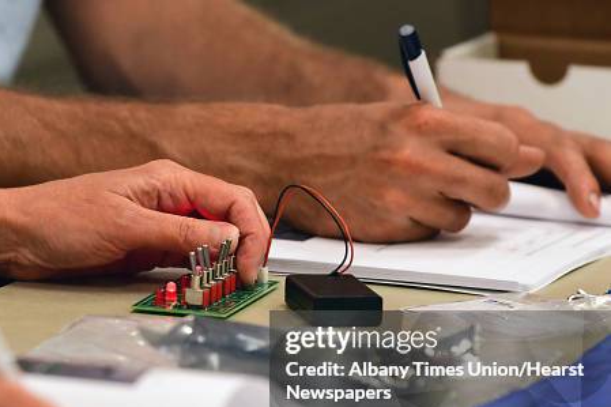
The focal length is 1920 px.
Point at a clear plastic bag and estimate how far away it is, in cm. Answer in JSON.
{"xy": [159, 345], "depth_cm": 125.5}
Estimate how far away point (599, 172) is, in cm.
169.8
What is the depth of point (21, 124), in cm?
168.0
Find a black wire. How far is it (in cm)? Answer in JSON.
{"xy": [328, 213], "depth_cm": 156.8}
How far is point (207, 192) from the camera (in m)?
1.448
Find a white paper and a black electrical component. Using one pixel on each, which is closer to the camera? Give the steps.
White paper: pixel (550, 206), depth ≈ 164.6 cm
Black electrical component: pixel (334, 298), depth ≈ 134.3 cm
Compare the depths: 134.3 < 164.6
Closer: black electrical component
